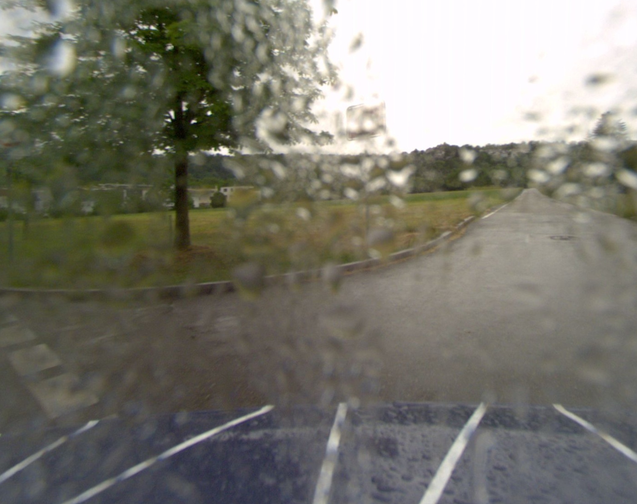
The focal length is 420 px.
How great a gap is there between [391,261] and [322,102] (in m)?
4.63

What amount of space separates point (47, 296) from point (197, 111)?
4.58 metres

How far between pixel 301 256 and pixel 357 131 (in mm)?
3155

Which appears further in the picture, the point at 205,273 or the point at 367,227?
the point at 367,227

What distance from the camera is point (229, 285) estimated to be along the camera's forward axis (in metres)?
7.04

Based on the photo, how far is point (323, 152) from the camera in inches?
343

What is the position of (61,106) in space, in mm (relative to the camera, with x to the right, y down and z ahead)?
(-3695, -2113, 6047)

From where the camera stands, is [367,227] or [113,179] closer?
[113,179]

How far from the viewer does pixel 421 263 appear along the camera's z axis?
275 inches

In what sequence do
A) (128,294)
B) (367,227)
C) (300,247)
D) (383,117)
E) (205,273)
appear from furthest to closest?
1. (367,227)
2. (300,247)
3. (205,273)
4. (383,117)
5. (128,294)

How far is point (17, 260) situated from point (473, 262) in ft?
34.6

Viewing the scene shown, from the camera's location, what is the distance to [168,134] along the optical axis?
29.1 feet

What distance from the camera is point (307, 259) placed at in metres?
9.07

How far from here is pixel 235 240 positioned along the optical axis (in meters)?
11.8

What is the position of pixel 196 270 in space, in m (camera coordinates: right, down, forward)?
(-2.29, 0.31, 8.18)

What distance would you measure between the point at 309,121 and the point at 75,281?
5368 mm

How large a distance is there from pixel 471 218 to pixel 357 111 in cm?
688

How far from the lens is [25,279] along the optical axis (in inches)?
327

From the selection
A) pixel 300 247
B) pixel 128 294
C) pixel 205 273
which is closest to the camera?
pixel 128 294

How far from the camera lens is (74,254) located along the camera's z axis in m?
10.8

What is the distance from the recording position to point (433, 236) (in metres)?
8.98

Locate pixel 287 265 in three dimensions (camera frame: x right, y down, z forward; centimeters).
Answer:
(-60, 24, 860)
